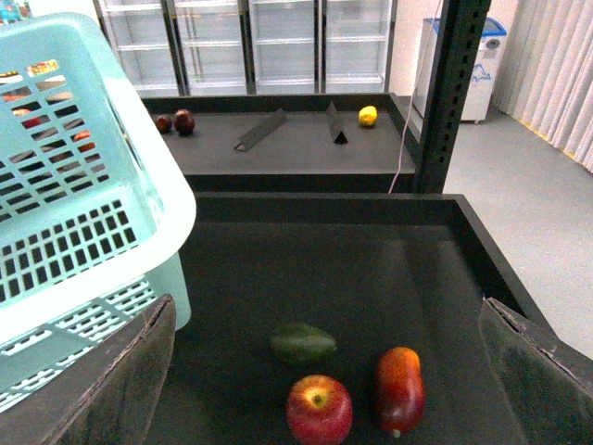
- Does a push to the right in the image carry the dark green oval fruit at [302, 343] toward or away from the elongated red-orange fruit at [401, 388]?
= toward
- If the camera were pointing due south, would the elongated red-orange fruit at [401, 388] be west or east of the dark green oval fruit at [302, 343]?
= west
